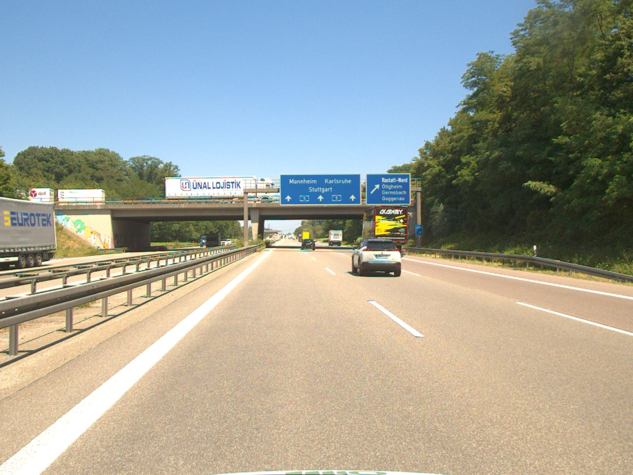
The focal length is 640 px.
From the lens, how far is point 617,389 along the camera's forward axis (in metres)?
6.75

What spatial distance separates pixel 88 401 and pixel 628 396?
5284 mm

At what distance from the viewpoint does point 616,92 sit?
3643 cm

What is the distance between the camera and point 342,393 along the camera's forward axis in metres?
6.36

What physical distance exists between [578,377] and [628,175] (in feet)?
96.9

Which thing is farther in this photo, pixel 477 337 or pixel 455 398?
pixel 477 337

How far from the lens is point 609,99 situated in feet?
122

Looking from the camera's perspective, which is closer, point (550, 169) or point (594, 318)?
point (594, 318)

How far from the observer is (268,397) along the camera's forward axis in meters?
6.16

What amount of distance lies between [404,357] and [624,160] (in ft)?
96.1

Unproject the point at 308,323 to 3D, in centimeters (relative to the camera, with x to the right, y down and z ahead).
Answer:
(-15, 147, 1148)

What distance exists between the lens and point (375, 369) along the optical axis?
7511 mm

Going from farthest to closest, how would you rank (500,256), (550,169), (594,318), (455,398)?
(550,169) > (500,256) > (594,318) > (455,398)

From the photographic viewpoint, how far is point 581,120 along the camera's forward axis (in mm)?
36136

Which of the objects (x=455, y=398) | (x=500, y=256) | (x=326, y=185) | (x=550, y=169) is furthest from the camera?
(x=326, y=185)

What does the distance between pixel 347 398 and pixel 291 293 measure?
38.5 ft

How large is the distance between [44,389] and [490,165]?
4860 cm

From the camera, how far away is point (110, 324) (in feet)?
36.4

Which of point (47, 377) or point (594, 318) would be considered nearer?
point (47, 377)

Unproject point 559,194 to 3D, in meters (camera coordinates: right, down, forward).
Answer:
(15.30, -2.60, 40.52)

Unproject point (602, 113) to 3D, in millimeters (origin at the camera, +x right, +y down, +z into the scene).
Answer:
(15558, -6413, 35090)

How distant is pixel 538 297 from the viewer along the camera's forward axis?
1752 cm

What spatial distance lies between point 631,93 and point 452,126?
4018 cm
